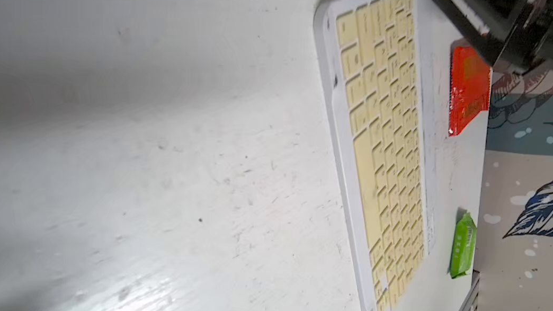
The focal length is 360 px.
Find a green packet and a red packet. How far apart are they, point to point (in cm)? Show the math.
Green packet: pixel (463, 245), depth ≈ 46.4 cm
Red packet: pixel (467, 89), depth ≈ 37.6 cm
Difference across the image ≈ 16.8 cm
Depth difference = 46.4 - 37.6 = 8.8 cm
Total distance = √(difference across the image² + depth difference²) = √(16.8² + 8.8²) = 19.0 cm
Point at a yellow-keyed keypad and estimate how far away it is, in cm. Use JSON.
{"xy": [383, 158], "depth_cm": 26.9}
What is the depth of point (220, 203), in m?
0.152
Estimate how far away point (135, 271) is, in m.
0.126
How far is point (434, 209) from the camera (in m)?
0.384
